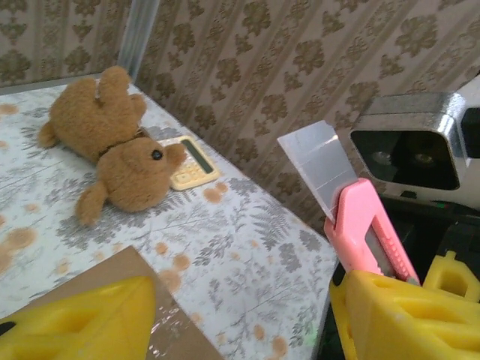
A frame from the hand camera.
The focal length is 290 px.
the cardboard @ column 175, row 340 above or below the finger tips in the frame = below
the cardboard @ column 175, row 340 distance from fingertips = 173 millimetres
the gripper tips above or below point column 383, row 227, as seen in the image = below
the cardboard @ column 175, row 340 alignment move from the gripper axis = 55 millimetres to the left, then 142 millimetres down
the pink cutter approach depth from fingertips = 13 millimetres
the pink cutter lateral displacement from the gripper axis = 37 millimetres to the right
